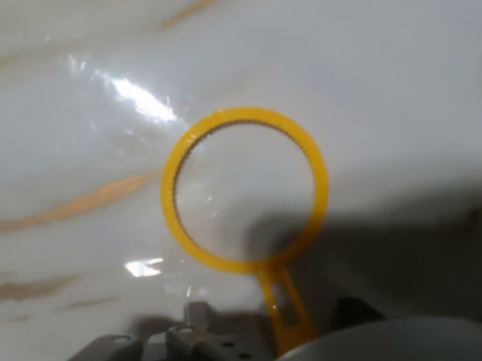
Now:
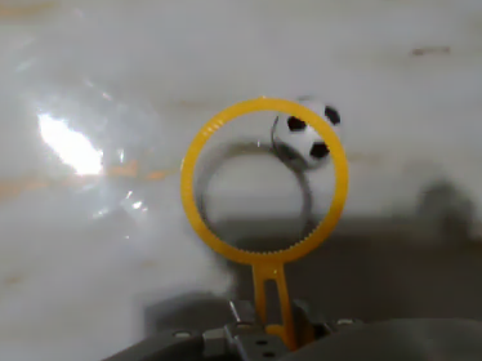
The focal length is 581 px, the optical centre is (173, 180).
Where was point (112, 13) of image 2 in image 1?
out of view
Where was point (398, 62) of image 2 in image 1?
out of view
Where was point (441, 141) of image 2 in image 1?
out of view
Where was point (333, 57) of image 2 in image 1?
out of view
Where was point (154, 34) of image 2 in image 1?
out of view
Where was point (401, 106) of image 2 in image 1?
out of view
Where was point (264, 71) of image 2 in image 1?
out of view
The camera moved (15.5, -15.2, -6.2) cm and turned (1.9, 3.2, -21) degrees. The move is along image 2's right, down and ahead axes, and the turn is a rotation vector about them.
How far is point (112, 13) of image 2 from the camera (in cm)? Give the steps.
Match in image 1: out of view, so can't triangulate
Depth by eye ≈ 28.5 cm
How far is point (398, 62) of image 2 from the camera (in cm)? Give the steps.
Match in image 1: out of view, so can't triangulate
Depth by eye ≈ 28.8 cm
